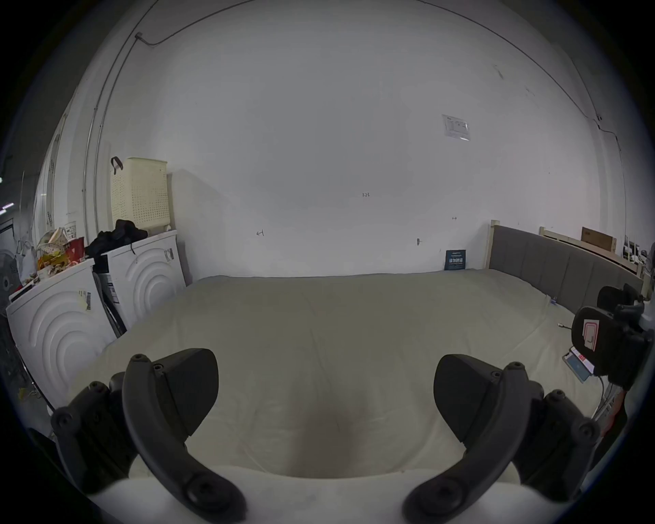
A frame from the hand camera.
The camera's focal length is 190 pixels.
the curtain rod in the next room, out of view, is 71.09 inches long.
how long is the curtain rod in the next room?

the curtain rod is 71.09 inches long.

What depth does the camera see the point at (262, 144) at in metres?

0.973 m, roughly.

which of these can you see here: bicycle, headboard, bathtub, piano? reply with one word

headboard

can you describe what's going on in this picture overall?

it's a fisheye view of a room with a big bed covered by a plain, pale sheet in front of a bare white wall. two white appliance-like units with round fronts stand on the left, and a grey padded headboard is on the right. black gripper fingers reach in from the bottom of the frame.

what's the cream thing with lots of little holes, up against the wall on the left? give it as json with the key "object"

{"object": "basket"}

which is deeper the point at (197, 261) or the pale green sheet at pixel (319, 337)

Looks like the point at (197, 261).

